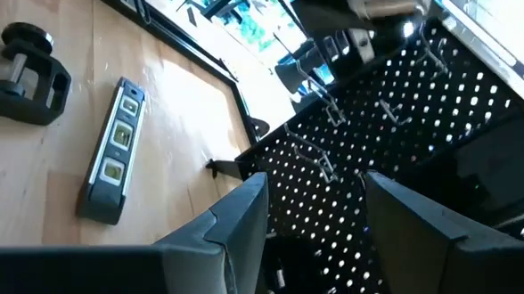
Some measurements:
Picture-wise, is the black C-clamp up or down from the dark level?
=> up
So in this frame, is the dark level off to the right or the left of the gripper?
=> left
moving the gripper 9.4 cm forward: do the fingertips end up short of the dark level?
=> Yep.
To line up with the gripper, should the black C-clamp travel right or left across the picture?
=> right
